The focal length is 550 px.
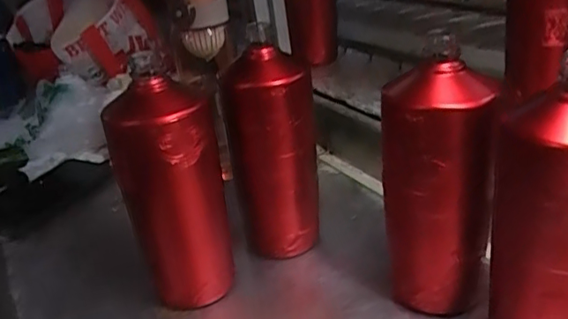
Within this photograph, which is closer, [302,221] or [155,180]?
[155,180]

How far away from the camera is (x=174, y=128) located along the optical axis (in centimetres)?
40.2

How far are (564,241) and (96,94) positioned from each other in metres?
0.633

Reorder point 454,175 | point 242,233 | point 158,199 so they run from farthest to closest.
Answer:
point 242,233 → point 158,199 → point 454,175

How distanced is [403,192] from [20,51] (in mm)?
474

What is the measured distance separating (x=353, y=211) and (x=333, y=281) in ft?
0.413

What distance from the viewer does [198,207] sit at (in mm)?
488

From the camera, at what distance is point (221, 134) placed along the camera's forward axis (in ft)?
2.245

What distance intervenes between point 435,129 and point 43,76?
55.7 cm

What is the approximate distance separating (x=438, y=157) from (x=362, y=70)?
682 mm

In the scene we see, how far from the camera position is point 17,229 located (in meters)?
0.612

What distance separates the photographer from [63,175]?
29.16 inches

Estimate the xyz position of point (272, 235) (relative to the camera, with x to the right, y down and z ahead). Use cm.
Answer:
(-1.1, 7.3, 52.2)

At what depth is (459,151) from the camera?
0.388m

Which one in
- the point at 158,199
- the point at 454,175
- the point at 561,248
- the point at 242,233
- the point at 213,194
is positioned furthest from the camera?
the point at 242,233

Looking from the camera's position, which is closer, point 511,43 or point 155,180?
point 155,180

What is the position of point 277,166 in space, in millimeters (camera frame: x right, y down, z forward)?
(-6, 6, 492)

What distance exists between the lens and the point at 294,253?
1.743 ft

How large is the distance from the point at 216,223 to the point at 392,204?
17.5cm

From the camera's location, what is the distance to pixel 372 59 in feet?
3.517

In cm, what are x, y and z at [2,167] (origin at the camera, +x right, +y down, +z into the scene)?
(-38.0, 1.1, 73.8)

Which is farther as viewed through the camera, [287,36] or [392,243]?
[287,36]

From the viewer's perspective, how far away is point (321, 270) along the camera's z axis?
0.510 metres
